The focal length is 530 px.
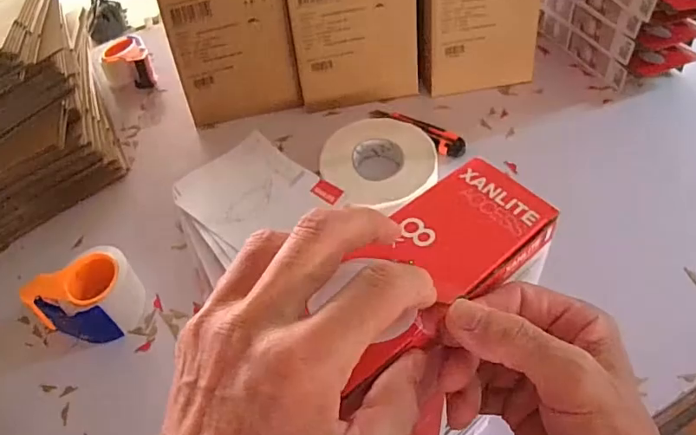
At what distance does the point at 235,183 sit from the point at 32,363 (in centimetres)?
37.4

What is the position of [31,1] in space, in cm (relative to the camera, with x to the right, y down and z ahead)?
(-51.9, -34.1, 69.2)

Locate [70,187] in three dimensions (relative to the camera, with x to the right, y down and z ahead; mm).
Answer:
(-443, -50, 762)

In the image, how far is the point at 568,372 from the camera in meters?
0.190

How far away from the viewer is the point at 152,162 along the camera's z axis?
83.5cm

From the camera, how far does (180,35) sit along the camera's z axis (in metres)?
0.760

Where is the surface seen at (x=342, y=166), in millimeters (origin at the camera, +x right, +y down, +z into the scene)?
(-8, -71, 735)

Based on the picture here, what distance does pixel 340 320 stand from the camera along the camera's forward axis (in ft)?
0.571

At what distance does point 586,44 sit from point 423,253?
2.676 ft

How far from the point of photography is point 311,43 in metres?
0.772

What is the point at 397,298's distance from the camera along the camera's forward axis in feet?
0.624

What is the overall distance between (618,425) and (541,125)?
68.7 centimetres

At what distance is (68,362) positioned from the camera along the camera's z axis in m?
0.596

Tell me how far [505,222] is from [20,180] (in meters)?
0.722

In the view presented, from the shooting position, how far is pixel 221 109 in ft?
2.830

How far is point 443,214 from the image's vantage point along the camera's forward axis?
0.870 feet
